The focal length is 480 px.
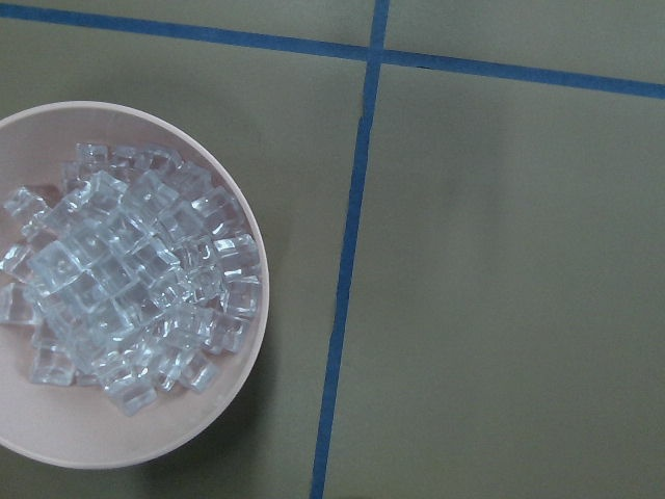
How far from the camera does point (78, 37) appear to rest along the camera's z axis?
35.1cm

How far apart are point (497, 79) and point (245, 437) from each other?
1.064ft

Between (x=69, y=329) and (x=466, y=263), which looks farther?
(x=466, y=263)

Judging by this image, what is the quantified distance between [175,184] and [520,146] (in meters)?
0.24

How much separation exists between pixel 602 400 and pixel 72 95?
1.493ft

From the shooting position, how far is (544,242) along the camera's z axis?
13.94 inches

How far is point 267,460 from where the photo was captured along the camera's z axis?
0.36 metres

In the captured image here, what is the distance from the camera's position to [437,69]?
1.143 ft

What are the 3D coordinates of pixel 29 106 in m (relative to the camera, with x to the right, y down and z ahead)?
(-0.225, -0.104, 0.354)

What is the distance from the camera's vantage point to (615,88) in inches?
13.68

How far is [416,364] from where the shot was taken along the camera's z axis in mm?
360

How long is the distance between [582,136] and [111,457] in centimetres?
37.6

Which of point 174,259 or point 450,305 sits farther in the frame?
point 450,305

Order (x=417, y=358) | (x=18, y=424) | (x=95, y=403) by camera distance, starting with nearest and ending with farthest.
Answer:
(x=18, y=424)
(x=95, y=403)
(x=417, y=358)

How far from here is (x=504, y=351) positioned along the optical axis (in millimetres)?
359

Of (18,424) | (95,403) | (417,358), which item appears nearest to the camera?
(18,424)

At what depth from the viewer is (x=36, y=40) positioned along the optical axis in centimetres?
35.1

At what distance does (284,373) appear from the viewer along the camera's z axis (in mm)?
362

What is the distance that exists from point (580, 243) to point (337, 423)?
0.23 metres

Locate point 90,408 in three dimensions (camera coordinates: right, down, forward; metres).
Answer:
(-0.160, 0.105, 0.316)

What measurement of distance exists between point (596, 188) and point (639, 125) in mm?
55

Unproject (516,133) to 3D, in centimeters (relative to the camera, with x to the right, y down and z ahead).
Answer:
(13.3, -8.3, 35.0)

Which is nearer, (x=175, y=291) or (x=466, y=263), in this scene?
(x=175, y=291)
